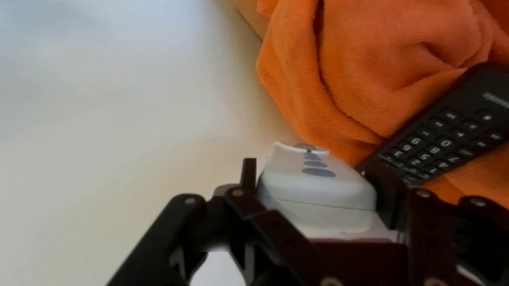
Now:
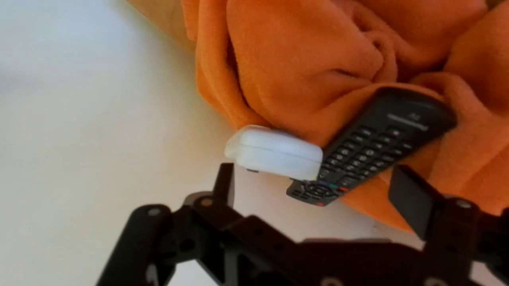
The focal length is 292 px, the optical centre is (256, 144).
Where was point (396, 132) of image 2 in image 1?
[487, 117]
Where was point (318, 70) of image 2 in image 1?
[416, 39]
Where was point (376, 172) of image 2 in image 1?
[443, 172]
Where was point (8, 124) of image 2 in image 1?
[69, 58]
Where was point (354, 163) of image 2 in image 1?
[423, 156]
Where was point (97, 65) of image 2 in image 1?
[160, 24]
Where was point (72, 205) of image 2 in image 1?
[113, 152]
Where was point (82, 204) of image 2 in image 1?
[122, 153]
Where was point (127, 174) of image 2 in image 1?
[170, 134]
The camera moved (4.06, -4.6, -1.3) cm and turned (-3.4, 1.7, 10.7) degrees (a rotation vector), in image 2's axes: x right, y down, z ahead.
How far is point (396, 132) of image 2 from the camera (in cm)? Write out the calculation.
Match in image 1: (487, 117)
Lens distortion: small
With the camera's turn undone = (487, 117) rotated by (3.4, -1.7, -10.7) degrees = (465, 59)
Shift in y = 59 - 132 = -73 px
Pixels from centre = 59 - 144 = -85 px
Depth = (focal length × move down - pixels from centre × move ahead) / shift = (292 × (-4.6) - (-85) × (-1.3)) / (-73) = (-1343.2 - 110.5) / (-73) = -1453.7 / (-73) = 19.9 cm
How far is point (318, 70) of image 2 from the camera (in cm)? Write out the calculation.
Match in image 1: (416, 39)
Lens distortion: small
With the camera's turn undone = (416, 39) rotated by (3.4, -1.7, -10.7) degrees = (385, -7)
Shift in y = -7 - 70 = -77 px
Pixels from centre = -7 - 144 = -151 px
Depth = (focal length × move down - pixels from centre × move ahead) / shift = (292 × (-4.6) - (-151) × (-1.3)) / (-77) = (-1343.2 - 196.3) / (-77) = -1539.5 / (-77) = 20.0 cm
